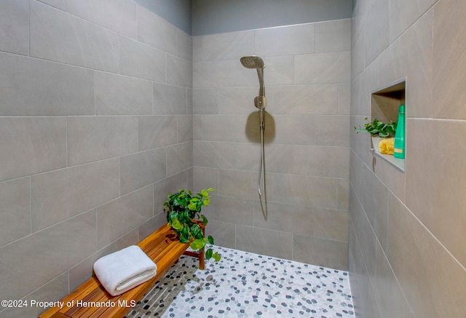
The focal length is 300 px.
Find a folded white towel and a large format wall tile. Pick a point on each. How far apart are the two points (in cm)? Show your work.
Folded white towel: at (124, 269), depth ~ 154.0 cm
Large format wall tile: at (73, 191), depth ~ 148.2 cm
Offset across the image ~ 46.3 cm
Depth offset = 154.0 - 148.2 = 5.8 cm
Straight-line distance = sqrt(offset across the image**2 + depth offset**2) = sqrt(46.3**2 + 5.8**2) = 46.7 cm
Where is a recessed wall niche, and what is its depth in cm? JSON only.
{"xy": [389, 113], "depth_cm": 139.5}
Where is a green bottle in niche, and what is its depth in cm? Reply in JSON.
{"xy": [400, 134], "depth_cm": 112.4}
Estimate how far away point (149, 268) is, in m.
1.607
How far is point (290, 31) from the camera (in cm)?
224.8
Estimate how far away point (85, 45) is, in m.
1.511
